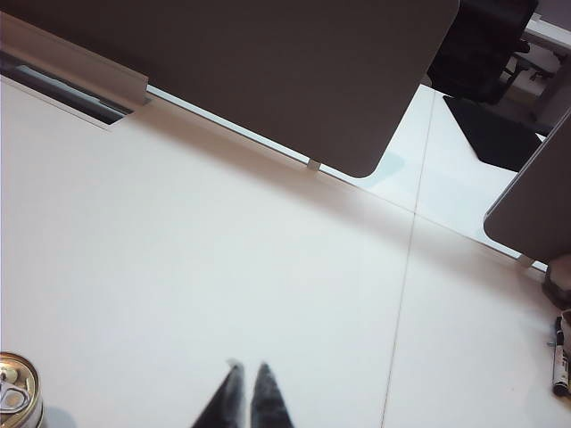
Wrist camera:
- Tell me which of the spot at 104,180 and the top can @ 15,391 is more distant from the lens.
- the spot at 104,180
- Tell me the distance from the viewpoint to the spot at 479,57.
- 267.5 centimeters
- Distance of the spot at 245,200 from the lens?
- 62.1 centimeters
